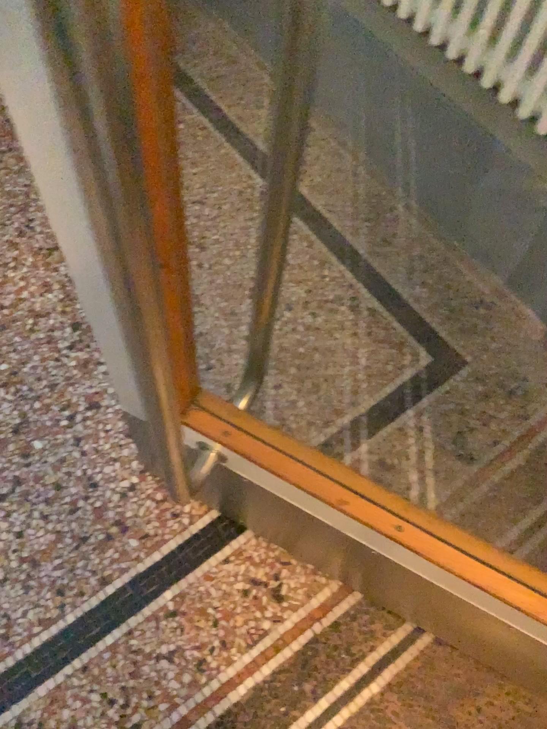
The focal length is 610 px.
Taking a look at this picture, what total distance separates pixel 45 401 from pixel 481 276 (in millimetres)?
1024

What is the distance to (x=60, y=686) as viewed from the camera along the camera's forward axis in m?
1.00

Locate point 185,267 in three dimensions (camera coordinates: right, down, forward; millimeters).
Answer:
(-83, -85, 575)

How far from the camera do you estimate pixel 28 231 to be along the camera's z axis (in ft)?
4.74

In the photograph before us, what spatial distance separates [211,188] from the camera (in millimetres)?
1528

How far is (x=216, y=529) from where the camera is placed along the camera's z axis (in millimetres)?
1136

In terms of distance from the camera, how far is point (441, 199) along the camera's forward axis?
1.46m

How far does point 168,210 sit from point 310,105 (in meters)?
1.27

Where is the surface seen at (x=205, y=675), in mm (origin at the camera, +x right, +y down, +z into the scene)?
(-113, 535, 1022)

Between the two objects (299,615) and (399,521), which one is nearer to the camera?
(399,521)

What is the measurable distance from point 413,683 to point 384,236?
38.1 inches

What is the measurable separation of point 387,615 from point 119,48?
1078mm

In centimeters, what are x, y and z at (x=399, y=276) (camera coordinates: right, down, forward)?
(30, -19, 144)

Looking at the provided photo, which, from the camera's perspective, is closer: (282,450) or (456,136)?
(282,450)

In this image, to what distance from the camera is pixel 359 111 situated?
154cm

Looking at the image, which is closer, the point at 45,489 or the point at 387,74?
the point at 45,489

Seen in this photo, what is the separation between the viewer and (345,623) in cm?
107

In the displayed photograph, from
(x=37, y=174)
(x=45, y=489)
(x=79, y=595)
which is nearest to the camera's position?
(x=37, y=174)

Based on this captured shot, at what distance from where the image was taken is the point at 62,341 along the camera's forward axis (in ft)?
4.27

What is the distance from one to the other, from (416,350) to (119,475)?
0.68 m

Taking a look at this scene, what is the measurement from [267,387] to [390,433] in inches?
10.7

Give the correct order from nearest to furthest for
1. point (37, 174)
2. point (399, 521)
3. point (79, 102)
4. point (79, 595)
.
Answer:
1. point (79, 102)
2. point (37, 174)
3. point (399, 521)
4. point (79, 595)

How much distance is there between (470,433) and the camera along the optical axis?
1.26 meters
